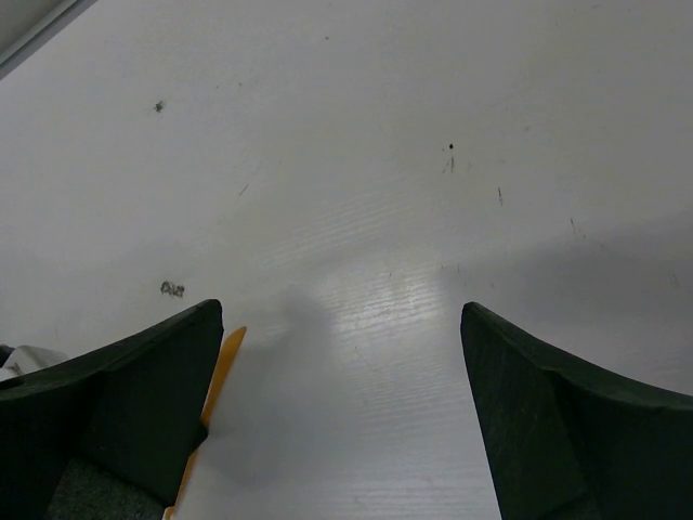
[INFO] depth margin the spot at pixel (125, 89) over the spot at pixel (519, 190) (cm): 15.1
[INFO] lens-to-spot at pixel (39, 263) distance (cm): 45.9
[INFO] camera range to the spot at pixel (50, 371) (cm): 8.3
[INFO] lens-to-spot at pixel (557, 16) distance (cm): 25.1
